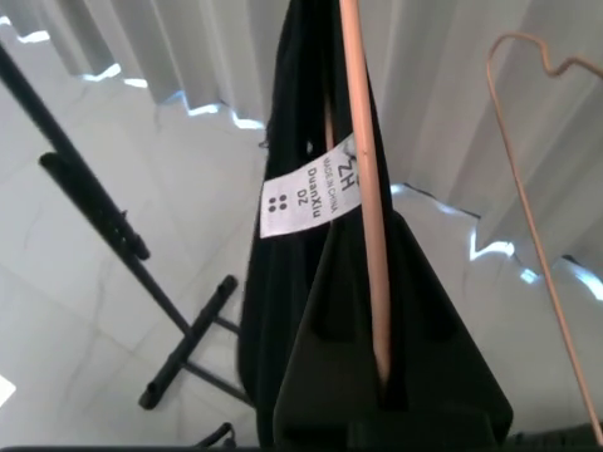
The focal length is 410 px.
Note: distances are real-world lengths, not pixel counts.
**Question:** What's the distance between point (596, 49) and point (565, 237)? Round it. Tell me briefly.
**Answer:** Between point (596, 49) and point (565, 237), the distance is 53 centimeters.

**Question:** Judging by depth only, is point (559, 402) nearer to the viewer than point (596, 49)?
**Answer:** no

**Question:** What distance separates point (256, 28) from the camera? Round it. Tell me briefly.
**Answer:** The camera is separated from point (256, 28) by 108 centimeters.

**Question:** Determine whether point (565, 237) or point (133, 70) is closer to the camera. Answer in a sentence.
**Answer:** Between point (565, 237) and point (133, 70), the one more in the foreground is point (565, 237).

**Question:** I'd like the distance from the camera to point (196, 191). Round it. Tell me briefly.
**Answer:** The range from the camera to point (196, 191) is 140 centimeters.

